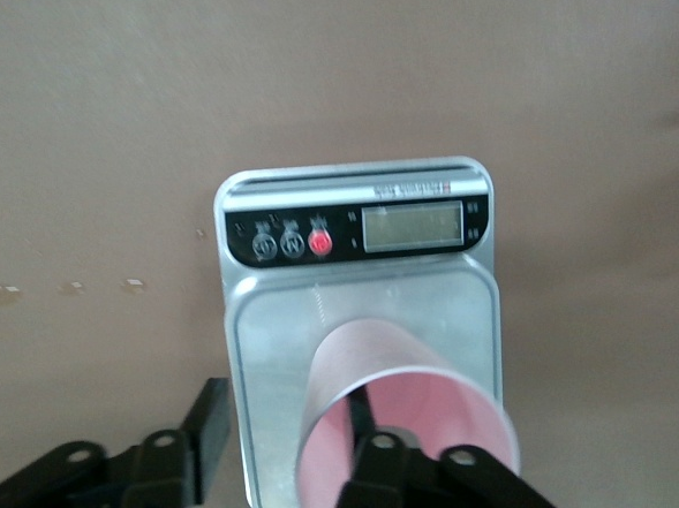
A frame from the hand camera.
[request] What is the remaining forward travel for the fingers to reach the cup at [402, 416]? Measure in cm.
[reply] 5.7 cm or so.
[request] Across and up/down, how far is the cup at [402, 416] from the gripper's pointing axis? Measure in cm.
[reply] You'd move 5.5 cm right and 3.3 cm down.
